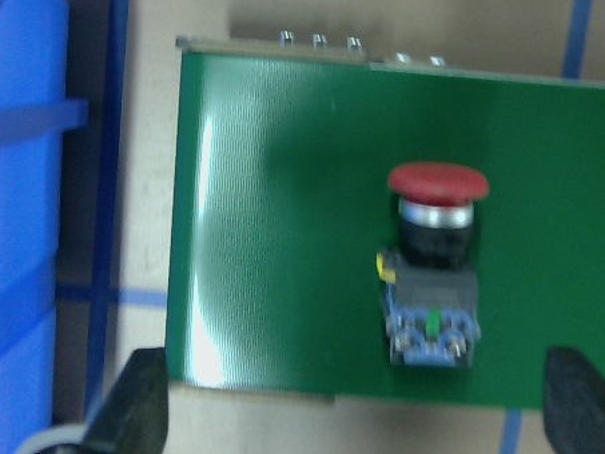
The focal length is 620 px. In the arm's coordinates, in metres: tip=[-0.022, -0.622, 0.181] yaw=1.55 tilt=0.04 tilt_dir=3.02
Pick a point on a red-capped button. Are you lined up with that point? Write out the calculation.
Red-capped button: at (424, 182)
Going straight down, the gripper lands at: (343, 250)
Error right in the picture ≈ 0.033 m
Error up in the picture ≈ 0.030 m
Picture right, in the arm's axes = (cos(yaw), sin(yaw)) = (cos(1.55), sin(1.55)) = (0.021, 1.000)
Picture up, in the arm's axes = (-sin(yaw), cos(yaw)) = (-1.000, 0.021)
Move = error right * picture right + error up * picture up = 0.033 * (0.021, 1.000) + 0.030 * (-1.000, 0.021) = (-0.029, 0.034) m
Target = tip + move = (-0.022, -0.622) + (-0.029, 0.034) = (-0.051, -0.588) m
Length of the move = sqrt((-0.029)^2 + 0.034^2) = 0.045 m
Lined up (within 0.02 m)? 0.045 >= 0.02, so no
